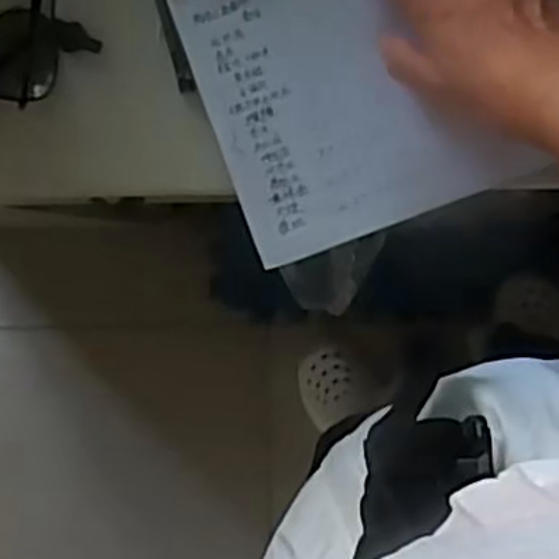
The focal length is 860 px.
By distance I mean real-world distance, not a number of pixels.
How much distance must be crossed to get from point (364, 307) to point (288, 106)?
3.000 feet

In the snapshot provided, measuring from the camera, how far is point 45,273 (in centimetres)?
158.5

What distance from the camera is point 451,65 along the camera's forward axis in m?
0.42

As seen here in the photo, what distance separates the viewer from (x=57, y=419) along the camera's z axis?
1.72 meters

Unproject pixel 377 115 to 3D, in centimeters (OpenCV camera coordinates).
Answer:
(5.8, -9.7, 49.3)

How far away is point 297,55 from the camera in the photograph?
0.50 meters

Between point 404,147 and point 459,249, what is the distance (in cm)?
85.4

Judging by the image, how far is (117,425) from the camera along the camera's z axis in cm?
175.1

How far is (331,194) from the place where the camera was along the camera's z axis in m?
0.49

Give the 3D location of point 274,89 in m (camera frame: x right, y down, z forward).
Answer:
(-0.002, -0.111, 0.498)

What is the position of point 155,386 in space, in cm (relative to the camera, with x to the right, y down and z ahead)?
(-22.1, 19.2, 165.5)

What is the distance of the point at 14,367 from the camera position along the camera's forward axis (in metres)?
1.66

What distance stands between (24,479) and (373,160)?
54.56 inches

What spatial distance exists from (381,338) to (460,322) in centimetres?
13.1

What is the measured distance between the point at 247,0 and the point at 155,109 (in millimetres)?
87

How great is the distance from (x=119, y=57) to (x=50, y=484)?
134.5cm

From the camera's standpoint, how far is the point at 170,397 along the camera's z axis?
65.19 inches

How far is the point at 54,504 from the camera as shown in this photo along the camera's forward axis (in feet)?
5.69
